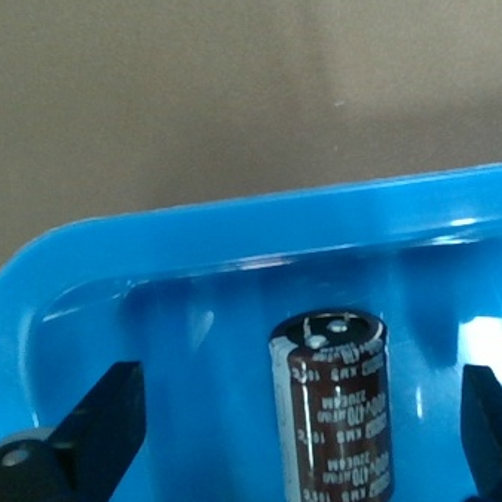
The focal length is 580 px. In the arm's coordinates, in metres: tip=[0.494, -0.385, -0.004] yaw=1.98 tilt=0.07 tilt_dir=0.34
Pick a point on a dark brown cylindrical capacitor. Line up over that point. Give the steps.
Dark brown cylindrical capacitor: at (328, 354)
Going straight down, the gripper lands at: (302, 399)
Offset right in the image ≈ 0.009 m
Offset up in the image ≈ 0.025 m
Image right, in the arm's axes = (cos(yaw), sin(yaw)) = (cos(1.98), sin(1.98)) = (-0.398, 0.917)
Image up, in the arm's axes = (-sin(yaw), cos(yaw)) = (-0.917, -0.398)
Move = offset right × image right + offset up × image up = 0.009 × (-0.398, 0.917) + 0.025 × (-0.917, -0.398) = (-0.027, -0.002) m
Target = tip + move = (0.494, -0.385) + (-0.027, -0.002) = (0.467, -0.387) m
Length of the move = √((-0.027)² + (-0.002)²) = 0.027 m
Lined up to begin with (within 0.02 m)? 0.027 ≥ 0.02, so no
